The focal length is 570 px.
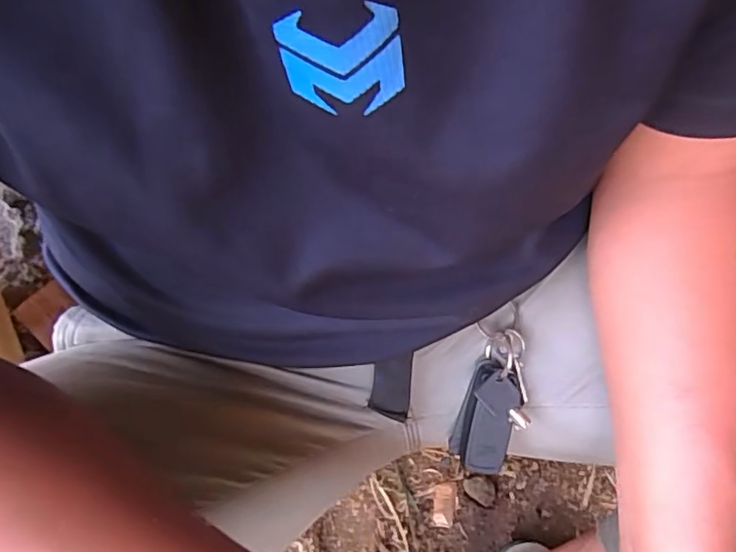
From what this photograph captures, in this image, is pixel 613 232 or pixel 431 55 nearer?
pixel 431 55

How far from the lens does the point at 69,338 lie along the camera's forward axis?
0.363 metres

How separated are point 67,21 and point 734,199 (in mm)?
296

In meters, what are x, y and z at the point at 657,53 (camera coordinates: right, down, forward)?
(0.105, -0.081, 0.208)

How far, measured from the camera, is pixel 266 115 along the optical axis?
19.9 cm

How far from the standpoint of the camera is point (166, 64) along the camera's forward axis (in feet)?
0.576

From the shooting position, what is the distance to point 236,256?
225 mm

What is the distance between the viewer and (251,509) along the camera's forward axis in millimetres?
335

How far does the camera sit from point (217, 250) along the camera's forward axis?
220mm

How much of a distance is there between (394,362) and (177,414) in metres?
0.126

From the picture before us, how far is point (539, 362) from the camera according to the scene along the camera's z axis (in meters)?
0.366

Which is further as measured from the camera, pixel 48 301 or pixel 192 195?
pixel 48 301

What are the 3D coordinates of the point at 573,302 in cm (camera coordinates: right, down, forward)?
(13.2, 1.7, 36.4)

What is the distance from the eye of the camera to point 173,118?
18.6 cm

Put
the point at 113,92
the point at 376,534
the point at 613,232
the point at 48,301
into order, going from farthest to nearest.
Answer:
the point at 48,301, the point at 376,534, the point at 613,232, the point at 113,92

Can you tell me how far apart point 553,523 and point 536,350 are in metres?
0.281

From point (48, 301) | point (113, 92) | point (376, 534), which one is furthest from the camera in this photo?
point (48, 301)

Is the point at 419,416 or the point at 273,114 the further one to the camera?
the point at 419,416

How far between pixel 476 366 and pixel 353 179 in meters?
0.193

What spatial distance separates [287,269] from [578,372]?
0.699 feet

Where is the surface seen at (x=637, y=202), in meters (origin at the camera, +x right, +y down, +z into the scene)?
(0.143, -0.039, 0.303)

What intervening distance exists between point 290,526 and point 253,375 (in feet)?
0.333

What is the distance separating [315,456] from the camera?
1.152ft
